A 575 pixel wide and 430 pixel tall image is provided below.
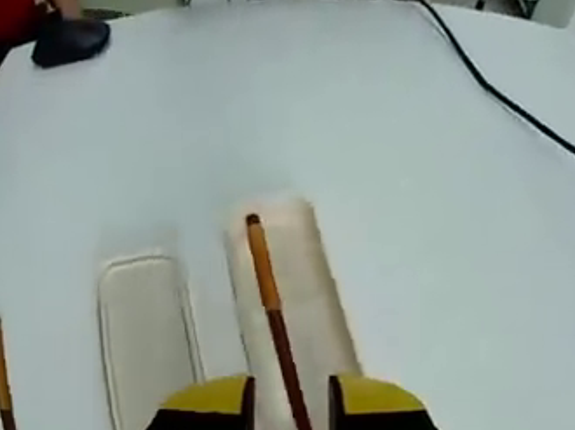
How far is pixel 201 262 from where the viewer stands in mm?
215

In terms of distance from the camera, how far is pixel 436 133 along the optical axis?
29.8 centimetres

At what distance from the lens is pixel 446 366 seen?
0.188 meters

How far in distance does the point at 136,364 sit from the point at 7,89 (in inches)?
13.46

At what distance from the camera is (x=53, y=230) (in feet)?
0.714

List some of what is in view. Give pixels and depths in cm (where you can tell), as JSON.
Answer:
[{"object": "pale wooden cutlery case tray", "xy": [312, 272], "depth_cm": 21.0}, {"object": "black mouse", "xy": [68, 40], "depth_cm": 31.5}, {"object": "black cable", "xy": [542, 122]}]

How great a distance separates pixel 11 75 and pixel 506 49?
0.653 meters

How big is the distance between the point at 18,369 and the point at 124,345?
0.075m

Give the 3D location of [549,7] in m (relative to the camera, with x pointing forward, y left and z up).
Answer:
(2.375, -2.449, 1.927)

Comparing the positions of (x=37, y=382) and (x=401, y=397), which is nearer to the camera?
(x=401, y=397)

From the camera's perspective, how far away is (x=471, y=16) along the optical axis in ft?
1.569

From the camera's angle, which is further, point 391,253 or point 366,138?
point 366,138

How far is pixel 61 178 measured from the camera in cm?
24.2

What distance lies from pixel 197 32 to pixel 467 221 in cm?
33.2

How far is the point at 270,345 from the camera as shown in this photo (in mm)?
188

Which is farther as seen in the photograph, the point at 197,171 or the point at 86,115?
the point at 86,115

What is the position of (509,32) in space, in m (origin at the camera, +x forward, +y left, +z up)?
(0.473, -0.367, 0.301)

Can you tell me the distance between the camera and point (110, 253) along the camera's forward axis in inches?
8.38
